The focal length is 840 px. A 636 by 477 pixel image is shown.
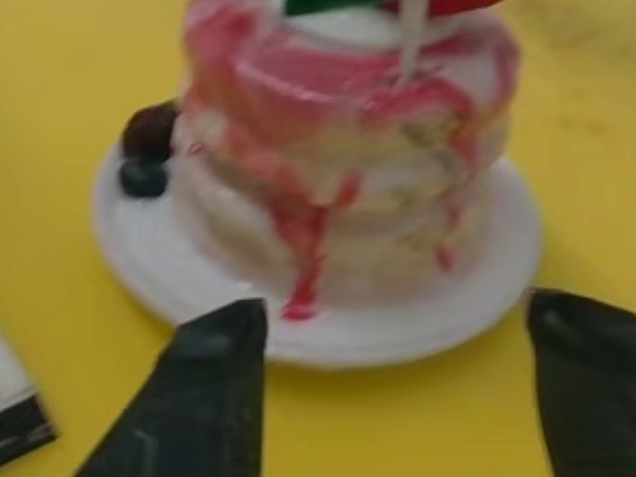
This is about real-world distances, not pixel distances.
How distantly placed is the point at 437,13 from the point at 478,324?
76 millimetres

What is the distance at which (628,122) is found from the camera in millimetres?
311

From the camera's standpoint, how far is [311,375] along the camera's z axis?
20.6 cm

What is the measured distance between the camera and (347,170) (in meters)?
0.18

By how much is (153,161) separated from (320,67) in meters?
0.07

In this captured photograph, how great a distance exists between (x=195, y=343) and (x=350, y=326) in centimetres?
11.7

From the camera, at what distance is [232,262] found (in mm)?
206

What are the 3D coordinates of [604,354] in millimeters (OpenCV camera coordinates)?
(28, 11, 80)

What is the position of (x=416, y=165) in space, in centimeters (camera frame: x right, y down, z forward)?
(2.2, -1.6, 18.4)

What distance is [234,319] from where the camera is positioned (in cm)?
9.1

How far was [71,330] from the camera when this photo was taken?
8.18 inches

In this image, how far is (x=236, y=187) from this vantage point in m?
0.20

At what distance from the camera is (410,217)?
0.19m

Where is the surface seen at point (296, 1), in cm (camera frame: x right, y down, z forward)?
(-0.4, -5.1, 18.2)

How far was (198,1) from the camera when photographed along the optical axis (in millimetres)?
205

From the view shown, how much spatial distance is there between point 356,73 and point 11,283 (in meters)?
0.11

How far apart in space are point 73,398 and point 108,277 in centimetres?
4.1

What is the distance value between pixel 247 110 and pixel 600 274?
12.2cm

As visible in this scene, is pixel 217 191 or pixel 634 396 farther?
pixel 217 191

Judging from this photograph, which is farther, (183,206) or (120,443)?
(183,206)
